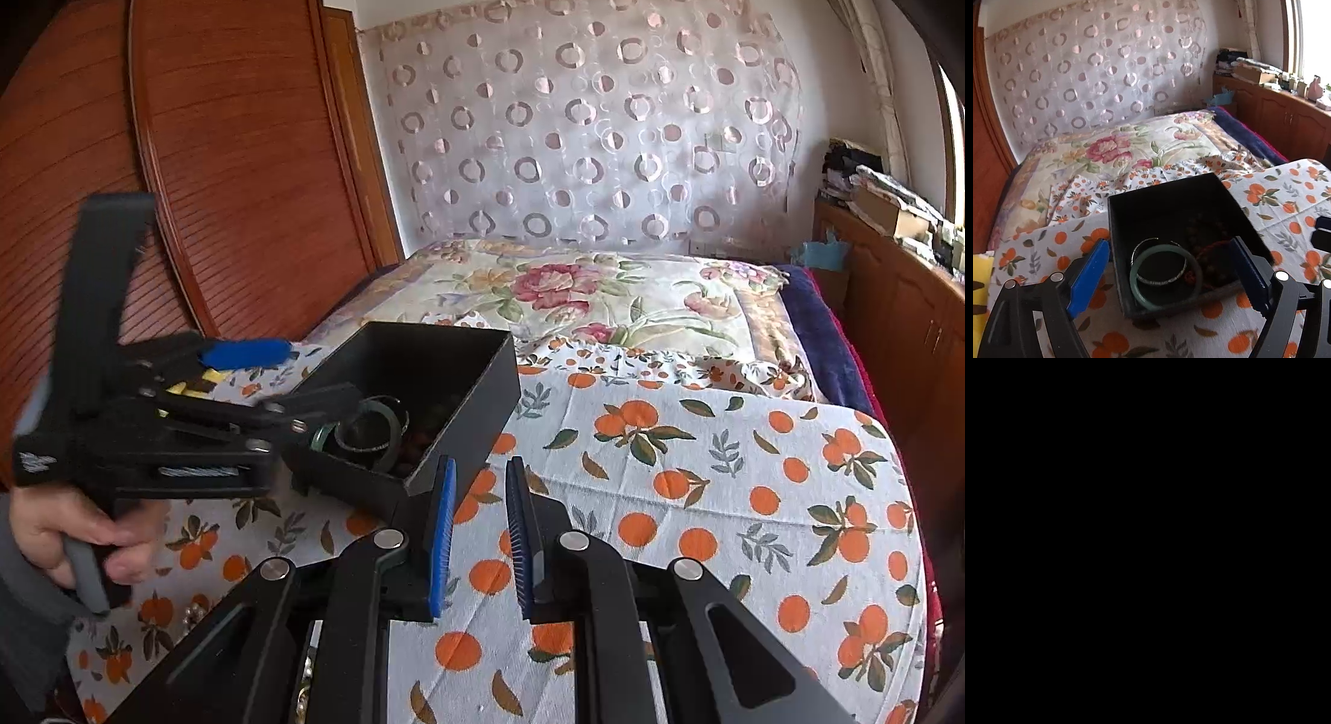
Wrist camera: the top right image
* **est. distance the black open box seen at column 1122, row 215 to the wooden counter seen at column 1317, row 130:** 138 centimeters
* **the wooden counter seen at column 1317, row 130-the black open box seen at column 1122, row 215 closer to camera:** The black open box
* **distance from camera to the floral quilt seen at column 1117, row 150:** 97 centimeters
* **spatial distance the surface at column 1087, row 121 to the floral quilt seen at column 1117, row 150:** 112 centimeters
